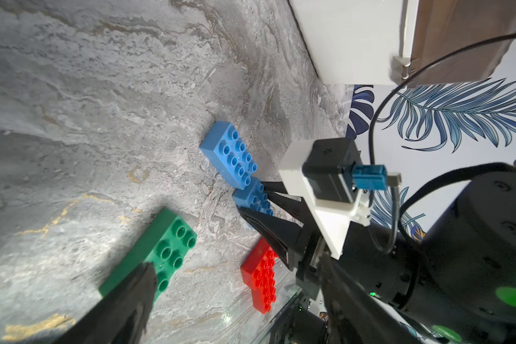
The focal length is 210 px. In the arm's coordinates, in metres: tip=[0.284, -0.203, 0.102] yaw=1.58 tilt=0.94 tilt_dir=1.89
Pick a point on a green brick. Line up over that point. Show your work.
Green brick: at (169, 237)
Where the gripper would land: (136, 214)
Gap right in the picture ≈ 0.013 m
Gap up in the picture ≈ -0.016 m
Picture right, in the arm's axes = (cos(yaw), sin(yaw)) = (cos(1.58), sin(1.58)) = (-0.009, 1.000)
Picture up, in the arm's axes = (-sin(yaw), cos(yaw)) = (-1.000, -0.009)
Move = gap right × picture right + gap up × picture up = 0.013 × (-0.009, 1.000) + (-0.016) × (-1.000, -0.009) = (0.016, 0.013) m
Target = tip + move = (0.284, -0.203) + (0.016, 0.013) = (0.300, -0.190) m
Distance to move = √(0.016² + 0.013²) = 0.021 m
Lined up already (within 0.02 m)? 0.021 ≥ 0.02, so no
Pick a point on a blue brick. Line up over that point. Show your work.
Blue brick: at (223, 147)
Where the gripper would land: (136, 214)
Gap right in the picture ≈ 0.068 m
Gap up in the picture ≈ 0.039 m
Picture right, in the arm's axes = (cos(yaw), sin(yaw)) = (cos(1.58), sin(1.58)) = (-0.009, 1.000)
Picture up, in the arm's axes = (-sin(yaw), cos(yaw)) = (-1.000, -0.009)
Move = gap right × picture right + gap up × picture up = 0.068 × (-0.009, 1.000) + 0.039 × (-1.000, -0.009) = (-0.040, 0.068) m
Target = tip + move = (0.284, -0.203) + (-0.040, 0.068) = (0.244, -0.135) m
Distance to move = √((-0.040)² + 0.068²) = 0.079 m
Lined up already (within 0.02 m)? 0.079 ≥ 0.02, so no
